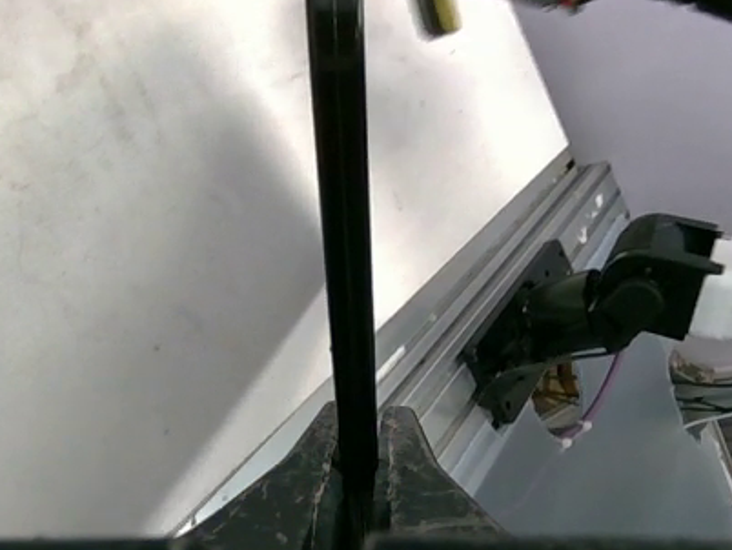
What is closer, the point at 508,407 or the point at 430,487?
the point at 430,487

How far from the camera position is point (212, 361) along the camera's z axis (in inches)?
13.66

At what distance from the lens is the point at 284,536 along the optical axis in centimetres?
7.9

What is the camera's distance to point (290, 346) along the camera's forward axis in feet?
1.27

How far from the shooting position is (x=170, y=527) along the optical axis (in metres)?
0.31

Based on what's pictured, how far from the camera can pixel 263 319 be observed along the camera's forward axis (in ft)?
1.24

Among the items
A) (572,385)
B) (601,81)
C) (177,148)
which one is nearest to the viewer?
(177,148)

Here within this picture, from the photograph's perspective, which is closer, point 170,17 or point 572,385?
point 170,17

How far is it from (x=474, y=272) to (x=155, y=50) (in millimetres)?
279

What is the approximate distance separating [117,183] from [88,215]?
0.077 feet

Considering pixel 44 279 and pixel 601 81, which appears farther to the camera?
pixel 601 81

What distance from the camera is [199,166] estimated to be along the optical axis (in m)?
0.37

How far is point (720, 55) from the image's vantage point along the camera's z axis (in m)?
0.69

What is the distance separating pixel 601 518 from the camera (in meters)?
0.61

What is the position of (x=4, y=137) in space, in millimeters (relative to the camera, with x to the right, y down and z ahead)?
(-146, -55, 300)

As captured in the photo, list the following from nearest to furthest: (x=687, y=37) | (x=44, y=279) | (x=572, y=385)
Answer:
(x=44, y=279) → (x=572, y=385) → (x=687, y=37)

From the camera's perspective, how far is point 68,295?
0.30 meters

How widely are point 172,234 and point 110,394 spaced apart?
8.4cm

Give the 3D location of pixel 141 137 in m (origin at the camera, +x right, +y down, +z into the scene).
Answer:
(-0.106, -0.064, 0.350)

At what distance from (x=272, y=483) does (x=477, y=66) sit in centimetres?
57.8

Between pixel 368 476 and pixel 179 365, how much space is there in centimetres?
24.3

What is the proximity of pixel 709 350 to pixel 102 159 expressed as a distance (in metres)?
0.73

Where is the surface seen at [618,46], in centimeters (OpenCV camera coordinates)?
(25.6, -23.1, 73.4)
